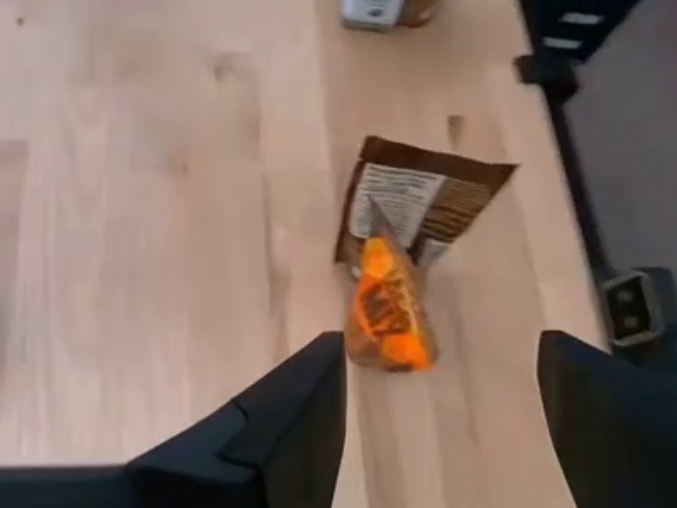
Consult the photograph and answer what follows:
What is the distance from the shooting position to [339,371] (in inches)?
3.77

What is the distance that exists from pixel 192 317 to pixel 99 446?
0.267ft

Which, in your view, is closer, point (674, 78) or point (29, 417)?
point (29, 417)

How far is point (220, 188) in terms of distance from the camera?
362 millimetres

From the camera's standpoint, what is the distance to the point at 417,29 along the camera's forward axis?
0.45 metres

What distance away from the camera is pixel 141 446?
295 millimetres

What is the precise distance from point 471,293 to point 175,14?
0.29 meters

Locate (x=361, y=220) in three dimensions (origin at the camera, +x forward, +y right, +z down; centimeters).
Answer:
(30.3, 1.3, -1.8)

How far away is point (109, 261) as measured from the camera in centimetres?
33.1

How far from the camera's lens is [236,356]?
32.2cm

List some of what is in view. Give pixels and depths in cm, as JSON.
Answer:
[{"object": "brown packet", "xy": [418, 204], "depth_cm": 28.5}, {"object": "orange packet", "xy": [388, 303], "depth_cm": 28.9}]

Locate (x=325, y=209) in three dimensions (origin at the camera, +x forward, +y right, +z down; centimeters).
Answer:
(37.0, -0.7, -3.0)

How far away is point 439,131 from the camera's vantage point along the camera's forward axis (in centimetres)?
41.2

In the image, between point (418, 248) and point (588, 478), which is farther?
point (418, 248)

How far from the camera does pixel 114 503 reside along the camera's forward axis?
0.119 ft

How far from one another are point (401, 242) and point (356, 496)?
14.5 centimetres

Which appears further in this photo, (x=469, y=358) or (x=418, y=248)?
(x=469, y=358)

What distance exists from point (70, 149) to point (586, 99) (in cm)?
154.2
